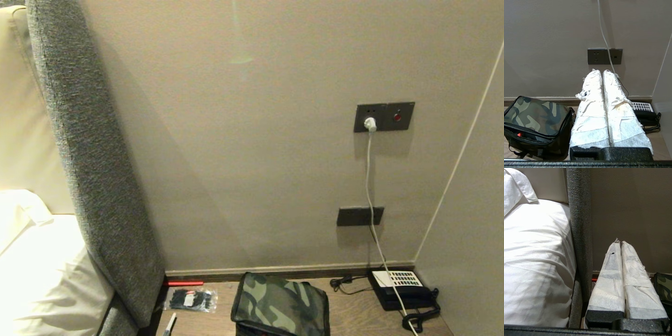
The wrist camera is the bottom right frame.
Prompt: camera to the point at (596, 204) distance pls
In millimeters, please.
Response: 723

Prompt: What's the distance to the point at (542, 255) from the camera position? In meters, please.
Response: 0.348

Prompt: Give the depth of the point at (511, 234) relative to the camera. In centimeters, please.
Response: 37.8

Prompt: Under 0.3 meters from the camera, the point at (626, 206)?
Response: no

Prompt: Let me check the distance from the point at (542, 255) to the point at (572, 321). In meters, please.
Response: 0.283

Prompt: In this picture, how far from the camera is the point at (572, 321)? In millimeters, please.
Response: 511

